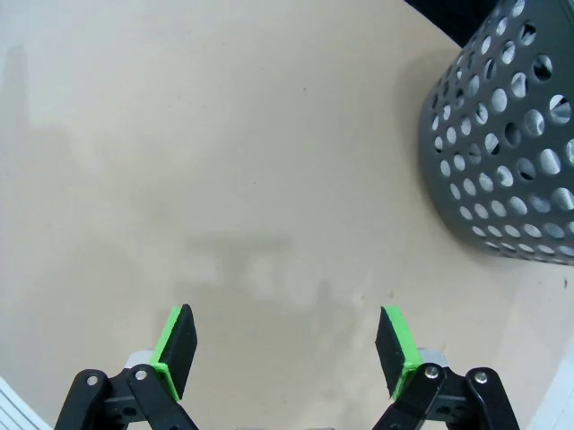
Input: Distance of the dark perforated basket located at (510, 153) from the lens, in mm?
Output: 157mm
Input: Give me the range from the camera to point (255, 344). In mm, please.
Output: 236mm
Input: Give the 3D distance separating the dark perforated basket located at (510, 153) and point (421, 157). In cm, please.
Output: 11.7cm
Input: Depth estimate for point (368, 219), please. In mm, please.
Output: 265mm
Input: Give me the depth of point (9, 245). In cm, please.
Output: 20.6cm
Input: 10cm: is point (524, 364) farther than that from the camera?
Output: yes
